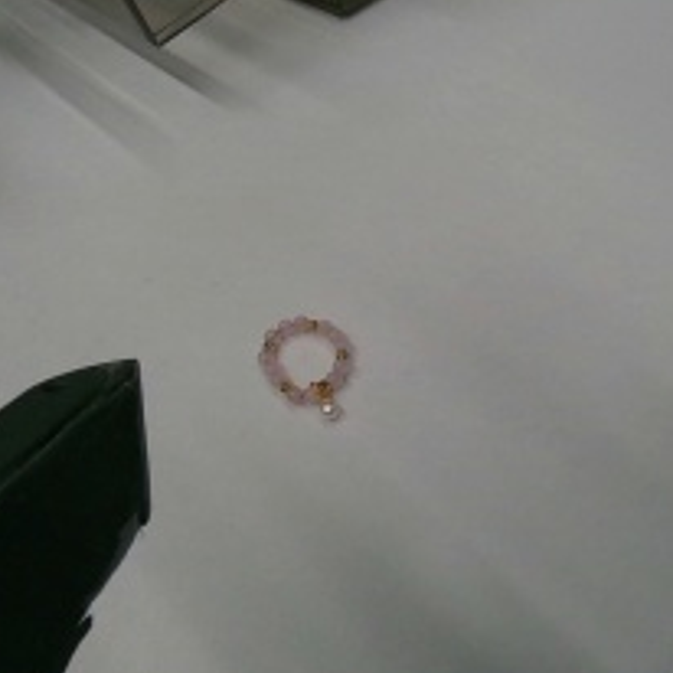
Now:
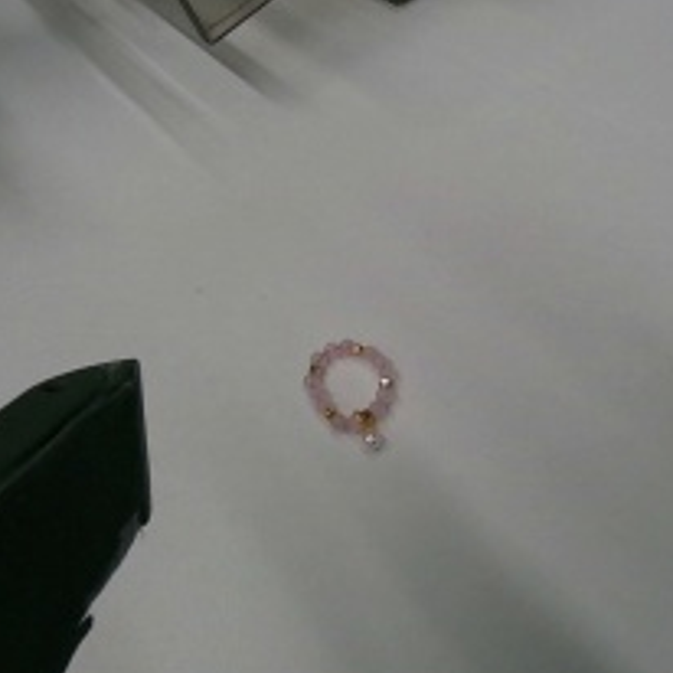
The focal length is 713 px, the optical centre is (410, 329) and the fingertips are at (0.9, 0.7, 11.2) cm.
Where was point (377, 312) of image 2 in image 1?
[331, 292]
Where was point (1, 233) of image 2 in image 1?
out of view
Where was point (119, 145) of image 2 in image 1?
[64, 150]
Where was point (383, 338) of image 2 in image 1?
[338, 313]
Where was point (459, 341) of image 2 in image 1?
[415, 314]
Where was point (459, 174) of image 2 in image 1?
[411, 165]
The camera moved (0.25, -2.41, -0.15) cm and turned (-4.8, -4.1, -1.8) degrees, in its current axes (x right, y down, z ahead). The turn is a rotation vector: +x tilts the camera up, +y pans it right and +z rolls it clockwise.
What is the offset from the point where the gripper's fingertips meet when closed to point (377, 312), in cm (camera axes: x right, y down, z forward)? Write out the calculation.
Match in image 1: (331, 292)
Lens distortion: small
Without the rotation = (331, 292) rotated by (4.8, 4.1, 1.8) degrees = (384, 230)
Parallax in y = 230 − 312 = -82 px
Pixels from centre = 230 − 329 = -99 px
Depth = (focal length × move down − pixels from centre × move ahead) ÷ parallax = (713 × (-2.41) − (-99) × (-0.15)) ÷ (-82) = (-1718.33 − 14.85) ÷ (-82) = -1733.18 ÷ (-82) = 21.1 cm
Right of the camera = (x − centre x) × depth ÷ focal length = (377 − 410) × 21.1 ÷ 713 = -1.0 cm
Down from the camera = (y − centre y) × depth ÷ focal length = (312 − 329) × 21.1 ÷ 713 = -0.5 cm
Offset = (right, down, depth) − fingertips = (-1.0, -0.5, 21.1) − (0.9, 0.7, 11.2) = (-1.9, -1.2, 9.9) cm
If I closed now, would that point be between the fingertips? no
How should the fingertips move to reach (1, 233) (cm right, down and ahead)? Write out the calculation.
Match in image 1: out of view, so can't triangulate
Depth ≈ 26.2 cm
Right of the camera ≈ -15.2 cm
Down from the camera ≈ -3.6 cm
Offset = (right, down, depth) − fingertips = (-15.2, -3.6, 26.2) − (0.9, 0.7, 11.2) = (-16.1, -4.3, 15.0) cm
If I closed now, would that point be between the fingertips? no
